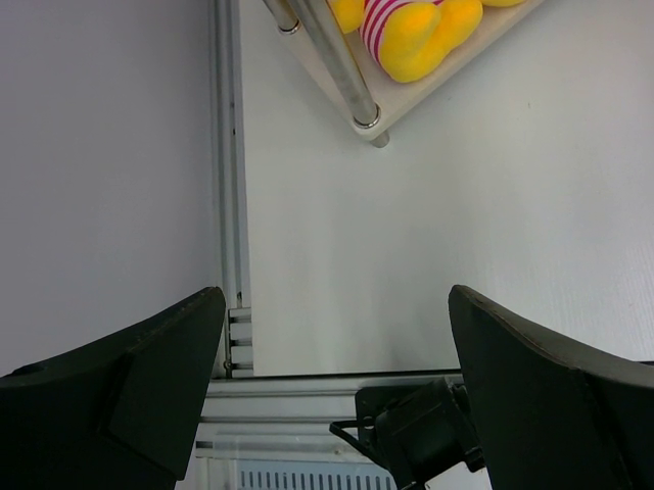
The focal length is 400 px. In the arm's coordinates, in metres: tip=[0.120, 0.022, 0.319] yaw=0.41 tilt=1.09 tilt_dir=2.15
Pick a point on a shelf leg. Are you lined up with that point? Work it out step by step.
Shelf leg: at (317, 17)
Spot straight below the gripper: (424, 313)
Error right in the image: about -0.036 m
Error up in the image: about 0.189 m
Image right, in the arm's axes = (cos(yaw), sin(yaw)) = (cos(0.41), sin(0.41)) = (0.917, 0.399)
Image up, in the arm's axes = (-sin(yaw), cos(yaw)) = (-0.399, 0.917)
Move = error right * image right + error up * image up = -0.036 * (0.917, 0.399) + 0.189 * (-0.399, 0.917) = (-0.108, 0.159) m
Goal = tip + move = (0.120, 0.022) + (-0.108, 0.159) = (0.012, 0.181) m
Length of the move = sqrt((-0.108)^2 + 0.159^2) = 0.192 m
Lined up (within 0.02 m)? 0.192 >= 0.02, so no
